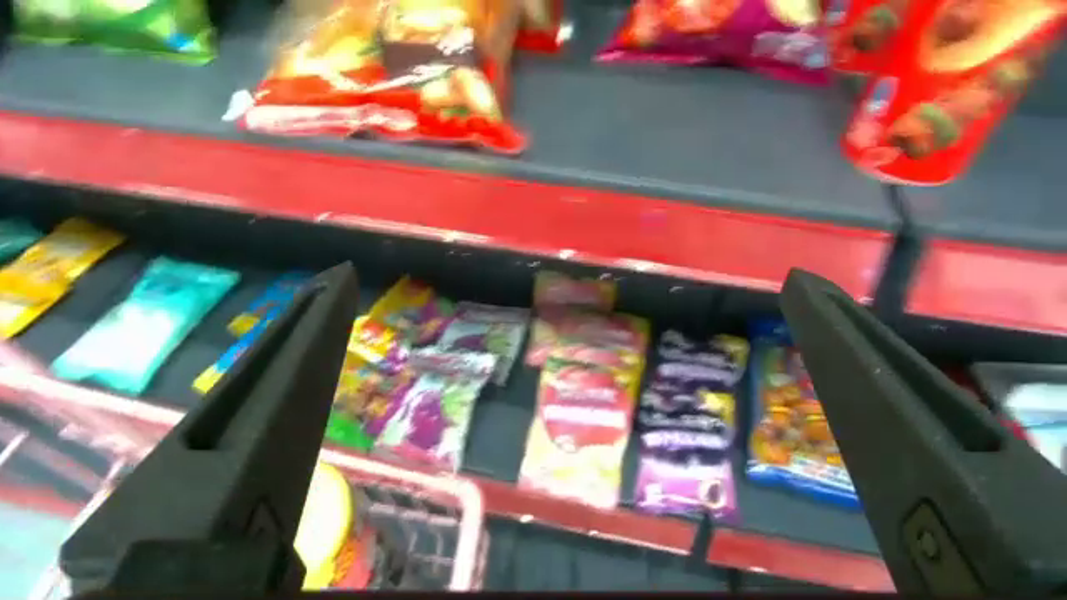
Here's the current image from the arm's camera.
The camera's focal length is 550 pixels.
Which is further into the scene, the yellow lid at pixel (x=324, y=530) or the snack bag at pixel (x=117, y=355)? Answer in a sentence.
Looking at the yellow lid at pixel (x=324, y=530) and the snack bag at pixel (x=117, y=355), the one further back is the snack bag.
